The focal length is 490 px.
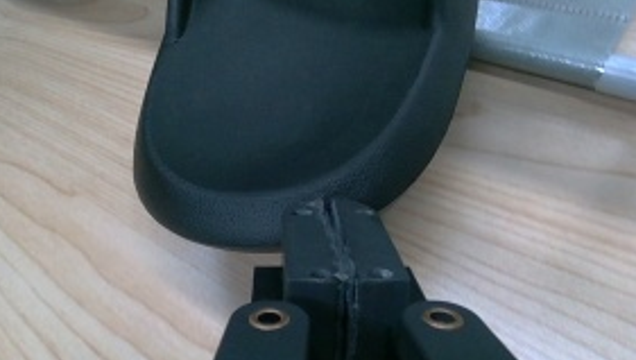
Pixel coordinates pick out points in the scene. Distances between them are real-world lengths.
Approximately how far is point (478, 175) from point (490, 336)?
93 millimetres

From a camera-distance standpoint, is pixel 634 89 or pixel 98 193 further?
pixel 98 193

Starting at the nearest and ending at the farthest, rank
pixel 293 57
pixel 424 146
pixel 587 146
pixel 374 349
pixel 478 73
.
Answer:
pixel 374 349 → pixel 424 146 → pixel 293 57 → pixel 587 146 → pixel 478 73

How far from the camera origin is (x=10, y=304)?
0.539ft

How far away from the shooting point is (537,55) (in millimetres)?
167

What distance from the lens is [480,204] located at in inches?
5.87

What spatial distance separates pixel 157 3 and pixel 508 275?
8.19 inches

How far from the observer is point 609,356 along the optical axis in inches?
4.70

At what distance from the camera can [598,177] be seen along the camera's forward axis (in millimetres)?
146

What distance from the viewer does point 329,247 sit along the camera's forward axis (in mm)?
84

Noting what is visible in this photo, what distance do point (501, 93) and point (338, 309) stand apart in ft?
0.396

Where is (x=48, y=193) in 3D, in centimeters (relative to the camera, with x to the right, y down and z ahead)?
(-10.8, 0.5, 19.1)

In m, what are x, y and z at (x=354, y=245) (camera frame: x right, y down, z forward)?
(0.006, 0.011, 0.083)

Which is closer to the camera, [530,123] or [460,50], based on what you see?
[460,50]

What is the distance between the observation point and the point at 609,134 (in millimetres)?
153

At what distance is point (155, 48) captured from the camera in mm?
227

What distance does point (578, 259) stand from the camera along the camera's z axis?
134 millimetres

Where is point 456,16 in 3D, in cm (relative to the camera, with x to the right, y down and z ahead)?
(3.1, -3.7, 11.6)

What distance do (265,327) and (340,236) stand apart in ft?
0.083

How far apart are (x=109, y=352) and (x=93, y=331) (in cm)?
1.0

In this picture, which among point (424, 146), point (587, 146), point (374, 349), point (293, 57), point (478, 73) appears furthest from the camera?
point (478, 73)

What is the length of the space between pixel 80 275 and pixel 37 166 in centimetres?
6.4
